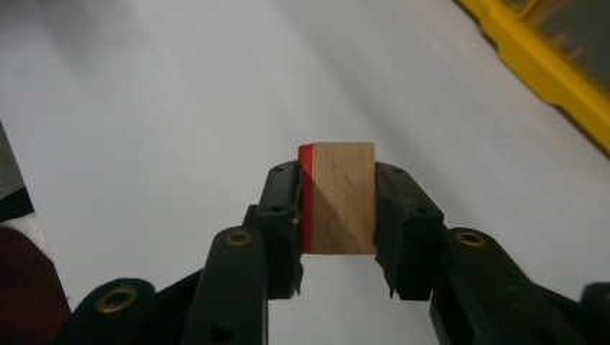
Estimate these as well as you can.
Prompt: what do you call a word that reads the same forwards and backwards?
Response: it's called a palindrome, like "level".

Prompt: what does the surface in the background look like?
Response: a plain, pale flat surface

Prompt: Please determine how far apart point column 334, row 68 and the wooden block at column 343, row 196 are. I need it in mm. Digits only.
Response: 182

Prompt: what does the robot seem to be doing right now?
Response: gripping a wooden block

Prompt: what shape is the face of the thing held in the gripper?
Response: an upright rectangle

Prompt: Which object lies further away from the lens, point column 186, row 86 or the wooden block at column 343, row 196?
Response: point column 186, row 86

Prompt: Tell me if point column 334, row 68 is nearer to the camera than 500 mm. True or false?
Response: true

